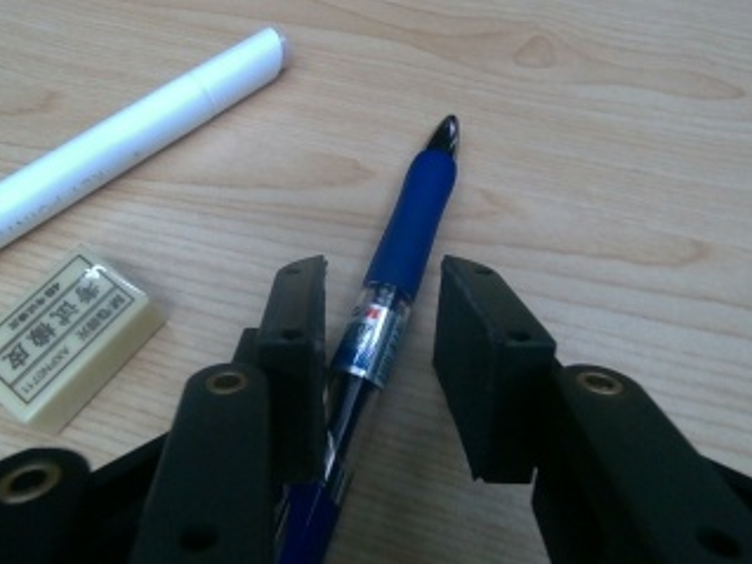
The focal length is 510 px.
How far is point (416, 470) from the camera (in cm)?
10.0
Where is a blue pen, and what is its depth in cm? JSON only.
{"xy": [364, 352], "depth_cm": 10.0}
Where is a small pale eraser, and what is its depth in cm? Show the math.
Location: (50, 355)
Endpoints: (24, 299), (106, 381)
Apparent span = √((106 − 24)² + (381 − 299)²) = 116 px
Physical span ≈ 2.3 cm
Depth = focal length × physical span / apparent span = 510 × 2.3 / 116 = 10.1 cm
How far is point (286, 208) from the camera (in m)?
0.13
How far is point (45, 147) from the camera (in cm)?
13.8
